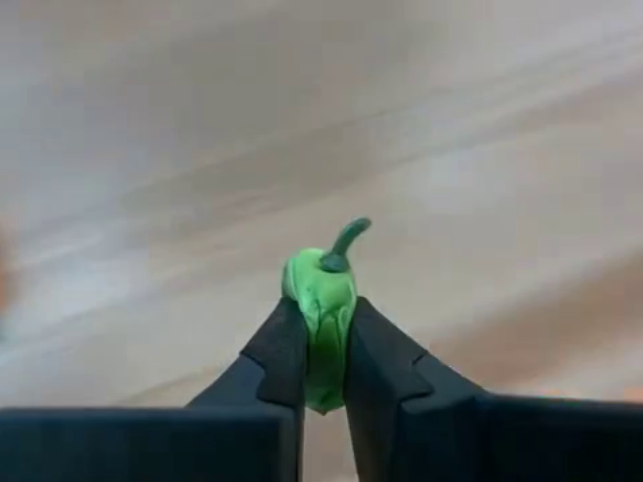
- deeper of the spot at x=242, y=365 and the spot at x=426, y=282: The spot at x=426, y=282.
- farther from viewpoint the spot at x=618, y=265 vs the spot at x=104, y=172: The spot at x=618, y=265.
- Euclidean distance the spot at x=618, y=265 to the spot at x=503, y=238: 0.054 metres.
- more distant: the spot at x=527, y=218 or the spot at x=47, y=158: The spot at x=527, y=218.
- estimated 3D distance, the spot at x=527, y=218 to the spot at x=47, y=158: 0.186 metres.
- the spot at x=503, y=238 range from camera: 0.185 metres.
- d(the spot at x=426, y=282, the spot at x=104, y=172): 0.132 metres.
